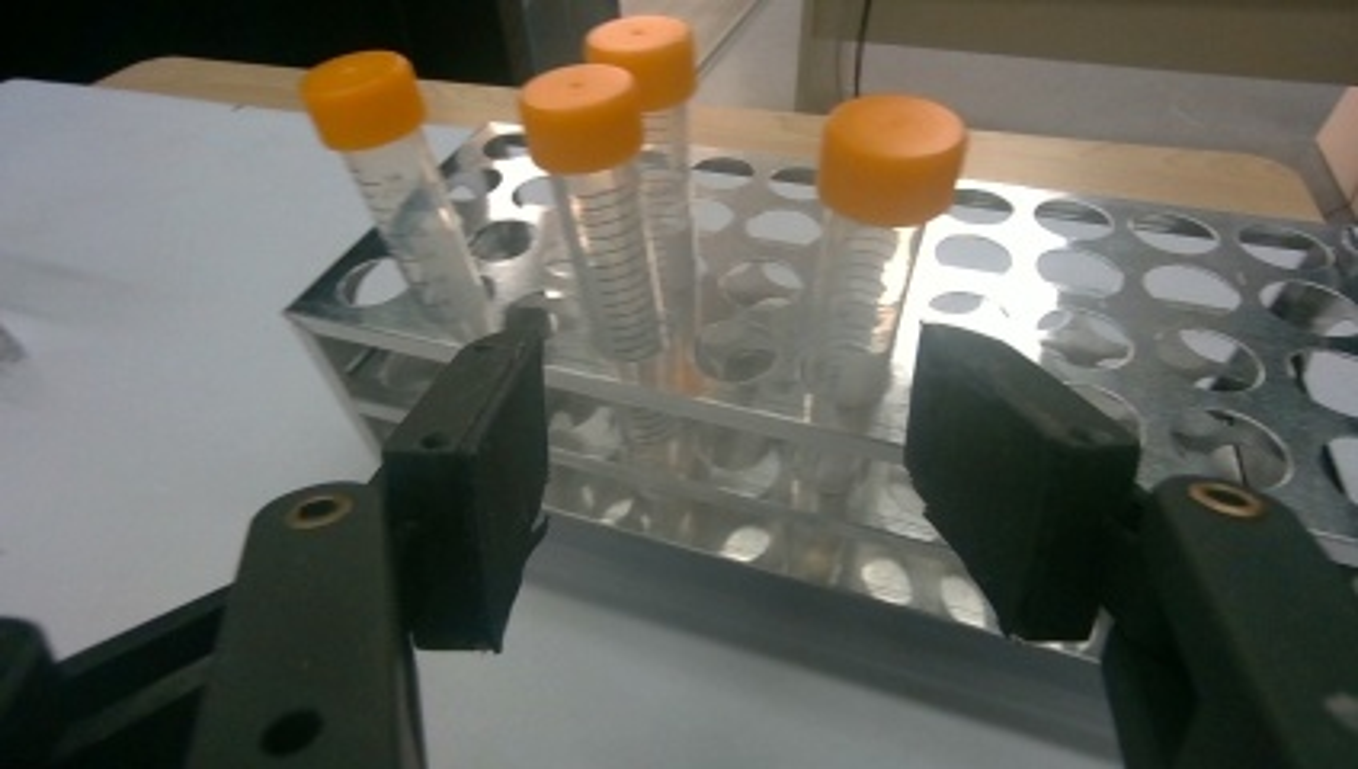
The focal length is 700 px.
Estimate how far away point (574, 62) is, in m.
1.700
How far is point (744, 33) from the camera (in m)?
2.342
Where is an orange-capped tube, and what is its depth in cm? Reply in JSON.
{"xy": [891, 142], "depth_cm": 9.9}
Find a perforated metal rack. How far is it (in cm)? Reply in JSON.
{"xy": [1180, 309], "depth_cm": 15.0}
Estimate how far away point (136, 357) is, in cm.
27.3
